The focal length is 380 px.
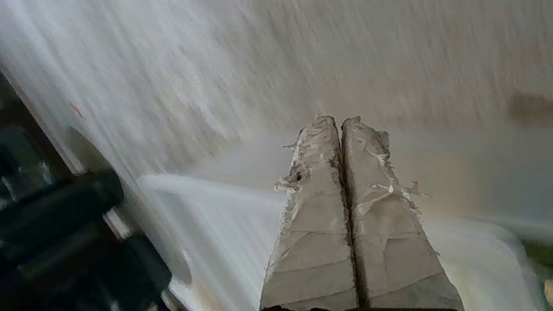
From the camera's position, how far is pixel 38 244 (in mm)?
966

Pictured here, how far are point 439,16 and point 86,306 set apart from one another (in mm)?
1191

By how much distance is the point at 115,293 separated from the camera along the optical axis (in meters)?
1.10

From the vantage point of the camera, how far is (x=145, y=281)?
3.683ft

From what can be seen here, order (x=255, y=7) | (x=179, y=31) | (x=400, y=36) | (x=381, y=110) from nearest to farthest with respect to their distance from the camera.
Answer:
(x=400, y=36) < (x=381, y=110) < (x=255, y=7) < (x=179, y=31)

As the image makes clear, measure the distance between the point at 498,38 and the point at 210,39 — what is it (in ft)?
0.79

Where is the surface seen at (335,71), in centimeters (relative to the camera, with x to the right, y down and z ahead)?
(3.7, -5.2, 23.0)

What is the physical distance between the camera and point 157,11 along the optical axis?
368 millimetres

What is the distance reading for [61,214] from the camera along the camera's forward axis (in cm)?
96.5

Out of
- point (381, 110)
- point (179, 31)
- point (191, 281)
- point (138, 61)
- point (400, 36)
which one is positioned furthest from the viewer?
point (191, 281)

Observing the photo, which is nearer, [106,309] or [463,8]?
[463,8]

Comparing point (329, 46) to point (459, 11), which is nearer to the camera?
point (459, 11)

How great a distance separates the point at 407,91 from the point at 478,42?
48mm

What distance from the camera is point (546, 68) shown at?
137 mm

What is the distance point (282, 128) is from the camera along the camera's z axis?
318mm

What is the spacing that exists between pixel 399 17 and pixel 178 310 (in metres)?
1.53

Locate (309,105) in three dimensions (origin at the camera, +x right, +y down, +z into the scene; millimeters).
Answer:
(24, -36, 269)

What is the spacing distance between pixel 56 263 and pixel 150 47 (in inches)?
33.95

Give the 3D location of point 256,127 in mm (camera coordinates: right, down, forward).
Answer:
(-18, -26, 348)

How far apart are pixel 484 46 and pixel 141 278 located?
115.1cm

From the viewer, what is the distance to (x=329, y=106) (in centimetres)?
25.4

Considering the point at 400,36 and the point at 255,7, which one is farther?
the point at 255,7

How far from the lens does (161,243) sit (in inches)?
41.42
